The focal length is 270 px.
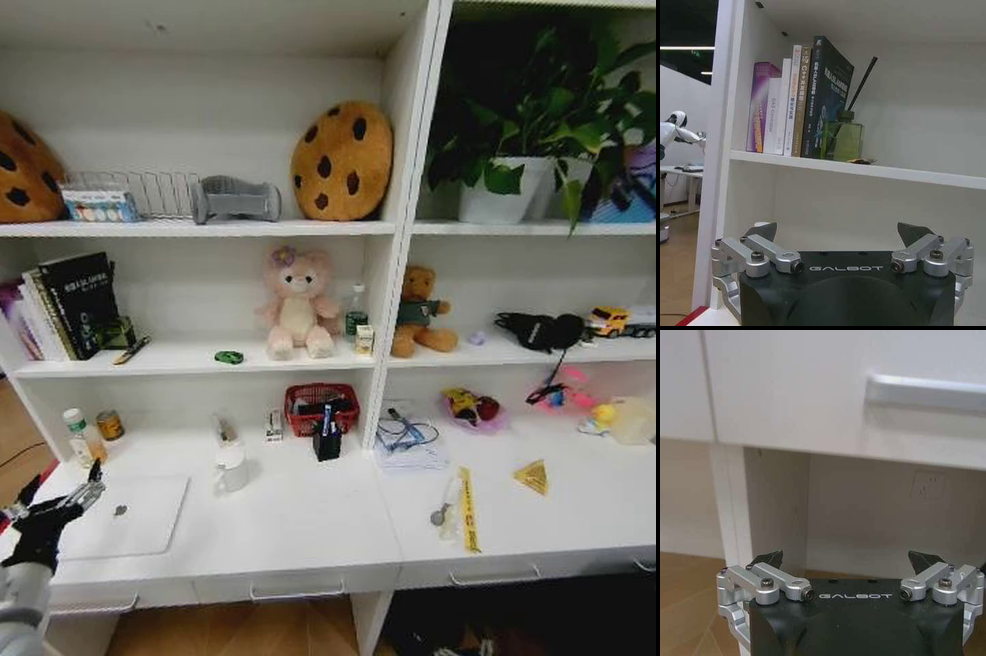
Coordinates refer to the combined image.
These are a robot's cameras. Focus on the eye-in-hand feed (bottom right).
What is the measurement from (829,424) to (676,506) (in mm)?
852

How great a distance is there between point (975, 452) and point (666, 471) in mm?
897

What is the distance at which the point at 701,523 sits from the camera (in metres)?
0.933

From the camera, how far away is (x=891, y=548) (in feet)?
2.802

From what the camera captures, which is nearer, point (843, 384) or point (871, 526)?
point (843, 384)

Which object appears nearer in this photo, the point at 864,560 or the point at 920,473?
the point at 920,473

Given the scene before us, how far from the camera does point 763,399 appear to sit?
242mm

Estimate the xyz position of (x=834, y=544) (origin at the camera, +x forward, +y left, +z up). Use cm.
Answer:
(87.9, -3.8, -17.2)

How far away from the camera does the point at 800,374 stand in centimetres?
23.0

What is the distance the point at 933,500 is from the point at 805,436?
0.628 metres

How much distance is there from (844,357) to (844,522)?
657 mm

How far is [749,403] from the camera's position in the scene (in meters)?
0.245

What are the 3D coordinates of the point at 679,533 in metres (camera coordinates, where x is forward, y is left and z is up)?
(0.963, 0.509, -0.144)

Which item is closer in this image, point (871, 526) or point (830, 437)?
point (830, 437)

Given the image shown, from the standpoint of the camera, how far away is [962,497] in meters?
0.757

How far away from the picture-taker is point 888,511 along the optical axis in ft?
2.640

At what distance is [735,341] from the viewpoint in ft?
0.743
